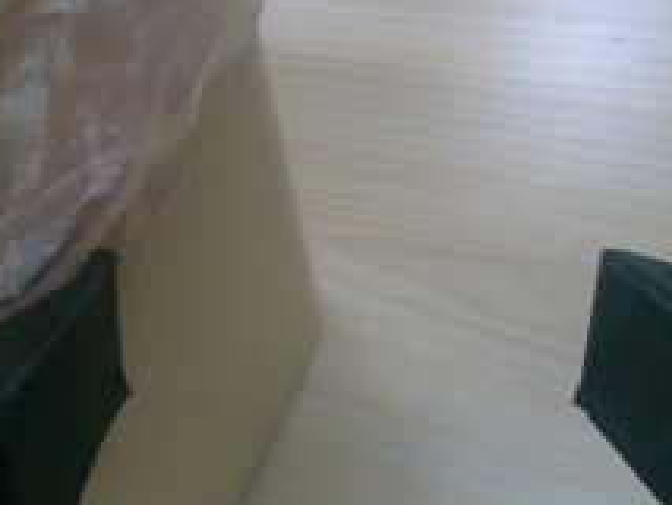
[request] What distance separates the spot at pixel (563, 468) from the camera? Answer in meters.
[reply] Around 0.167 meters.
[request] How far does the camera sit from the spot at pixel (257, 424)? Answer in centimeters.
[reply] 17.1 centimeters.
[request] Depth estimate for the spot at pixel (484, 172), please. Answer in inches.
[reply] I'd say 9.0 inches.
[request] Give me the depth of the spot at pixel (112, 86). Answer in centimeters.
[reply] Its depth is about 8.6 centimeters.
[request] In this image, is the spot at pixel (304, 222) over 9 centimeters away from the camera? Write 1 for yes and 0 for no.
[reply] 1
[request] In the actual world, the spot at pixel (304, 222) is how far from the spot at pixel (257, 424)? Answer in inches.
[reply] Roughly 3.1 inches in a straight line.
